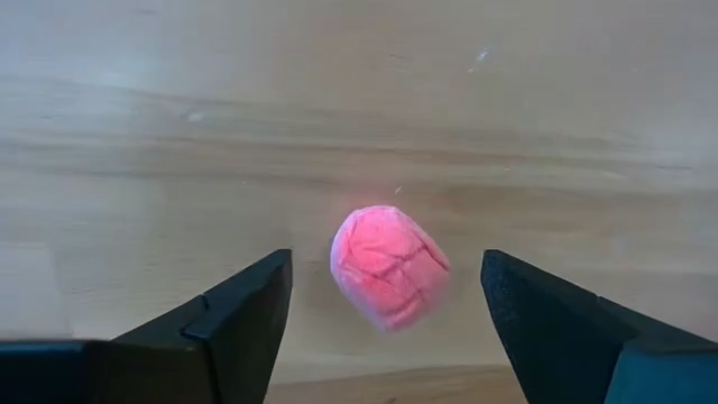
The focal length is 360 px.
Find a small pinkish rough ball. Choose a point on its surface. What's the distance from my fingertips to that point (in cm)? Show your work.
Where the fingertips would meet: at (395, 268), depth ≈ 11.0 cm
Small pinkish rough ball: at (389, 263), depth ≈ 8.6 cm
Ahead = object depth - fingertip depth = 8.6 - 11.0 = -2.4 cm
Right of the fingertips ≈ -0.4 cm
Down from the fingertips ≈ -0.5 cm
Straight-line distance = sqrt(ahead^2 + right^2 + down^2) = sqrt((-2.4)^2 + (-0.4)^2 + (-0.5)^2) = 2.5 cm
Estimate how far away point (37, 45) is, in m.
0.078
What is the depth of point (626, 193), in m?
0.103
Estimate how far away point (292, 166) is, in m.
0.093
